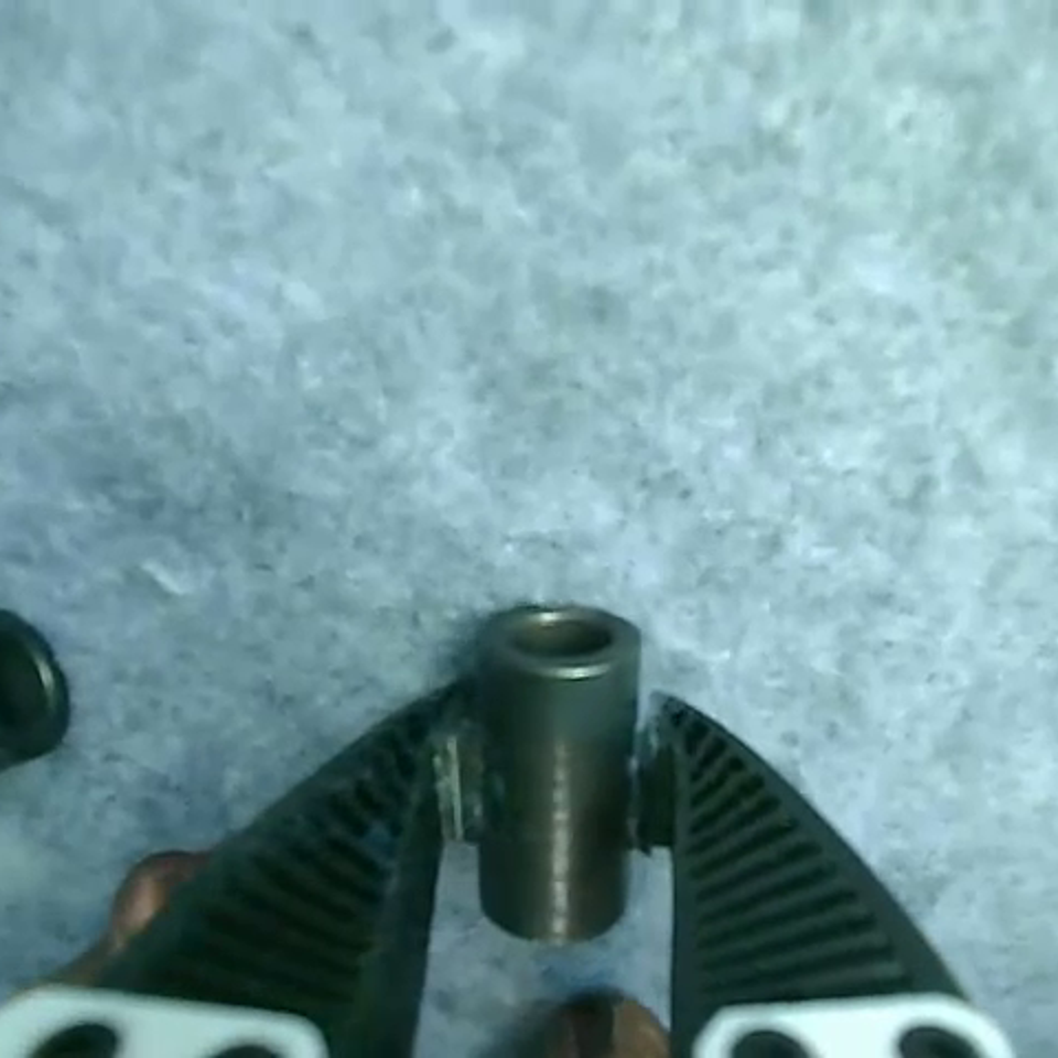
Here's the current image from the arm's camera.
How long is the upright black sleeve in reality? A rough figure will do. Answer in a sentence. I'd guess 4cm.
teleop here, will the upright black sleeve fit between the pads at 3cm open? Yes.
